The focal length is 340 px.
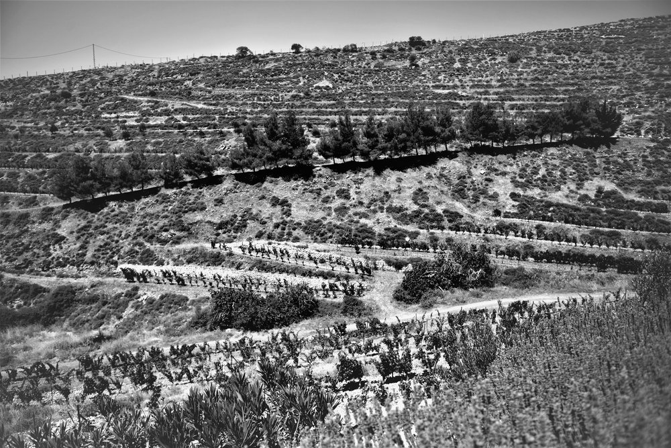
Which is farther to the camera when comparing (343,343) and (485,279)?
(485,279)

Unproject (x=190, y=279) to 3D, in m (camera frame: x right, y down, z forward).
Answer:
(-13.69, 5.21, 32.34)

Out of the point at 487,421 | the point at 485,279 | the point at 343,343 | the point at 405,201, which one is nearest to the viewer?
the point at 487,421

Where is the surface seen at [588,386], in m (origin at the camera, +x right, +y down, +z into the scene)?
(5.43, 3.48, 7.32)

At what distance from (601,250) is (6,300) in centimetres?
5537

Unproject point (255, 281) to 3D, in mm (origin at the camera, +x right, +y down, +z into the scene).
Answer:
(-6980, 5023, 29734)

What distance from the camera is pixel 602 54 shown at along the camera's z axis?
249 ft

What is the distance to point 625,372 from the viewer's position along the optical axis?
7.56 m

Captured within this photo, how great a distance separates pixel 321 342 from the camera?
18.1 meters

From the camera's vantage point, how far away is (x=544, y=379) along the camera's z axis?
8.97m

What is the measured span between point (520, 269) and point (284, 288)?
1816 cm

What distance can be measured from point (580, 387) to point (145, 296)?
33746mm

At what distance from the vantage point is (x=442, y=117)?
49594mm

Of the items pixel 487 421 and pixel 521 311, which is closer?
pixel 487 421

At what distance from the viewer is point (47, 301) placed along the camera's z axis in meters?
33.0

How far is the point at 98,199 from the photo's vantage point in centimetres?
4716

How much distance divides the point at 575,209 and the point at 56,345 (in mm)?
48340

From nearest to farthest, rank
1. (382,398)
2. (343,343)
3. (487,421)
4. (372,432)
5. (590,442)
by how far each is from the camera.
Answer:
(590,442) → (487,421) → (372,432) → (382,398) → (343,343)

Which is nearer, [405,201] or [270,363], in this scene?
[270,363]

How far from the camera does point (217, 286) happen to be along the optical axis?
3077 cm

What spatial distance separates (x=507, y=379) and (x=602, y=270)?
20.9 meters

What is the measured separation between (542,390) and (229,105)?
272 ft

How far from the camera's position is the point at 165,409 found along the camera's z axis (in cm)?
1070
